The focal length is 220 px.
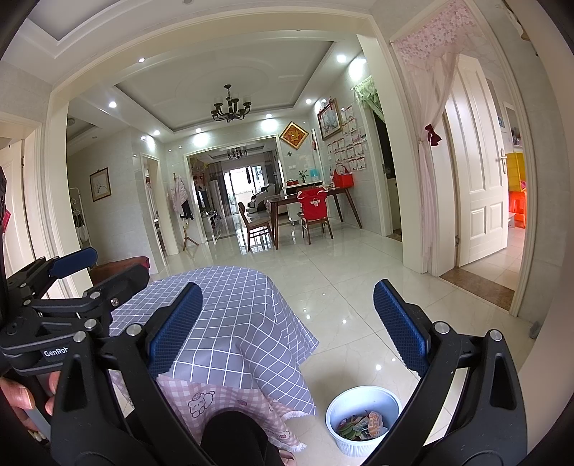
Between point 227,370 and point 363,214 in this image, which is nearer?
point 227,370

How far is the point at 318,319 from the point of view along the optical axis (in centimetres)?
143.3

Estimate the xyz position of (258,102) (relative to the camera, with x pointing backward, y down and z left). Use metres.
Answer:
(-3.752, -2.277, 0.581)

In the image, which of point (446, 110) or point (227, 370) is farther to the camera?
point (446, 110)

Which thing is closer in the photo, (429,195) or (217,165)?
(429,195)

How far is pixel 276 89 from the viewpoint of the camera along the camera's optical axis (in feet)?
10.929

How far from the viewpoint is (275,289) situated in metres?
0.627

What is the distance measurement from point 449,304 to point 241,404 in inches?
56.25

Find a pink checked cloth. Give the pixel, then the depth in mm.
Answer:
[222, 401], 326 mm

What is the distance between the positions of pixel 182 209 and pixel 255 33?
144.36 inches

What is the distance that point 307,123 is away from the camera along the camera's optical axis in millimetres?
4676

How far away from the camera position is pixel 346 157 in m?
3.405

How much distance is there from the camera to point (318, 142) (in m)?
4.409

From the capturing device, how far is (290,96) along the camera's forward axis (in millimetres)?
3724

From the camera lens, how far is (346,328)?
1257 mm

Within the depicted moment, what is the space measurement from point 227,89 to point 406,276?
3437 millimetres

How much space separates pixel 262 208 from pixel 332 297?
3678mm

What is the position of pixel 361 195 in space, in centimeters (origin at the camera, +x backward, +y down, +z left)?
(-322.4, -39.9, -109.5)
